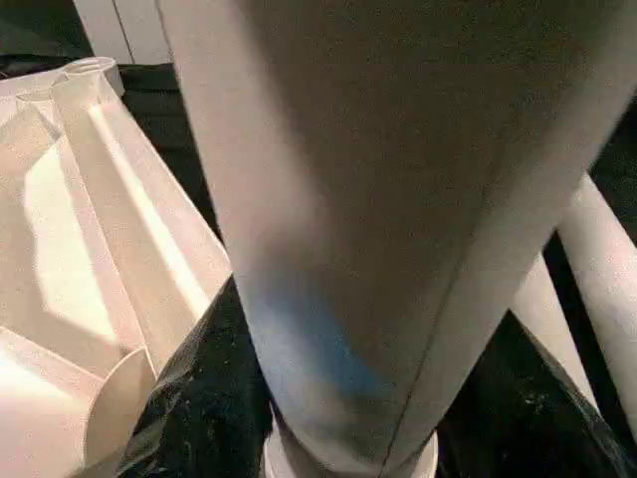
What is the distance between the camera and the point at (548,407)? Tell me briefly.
6.2cm.
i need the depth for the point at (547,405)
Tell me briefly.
Approximately 6.2cm.
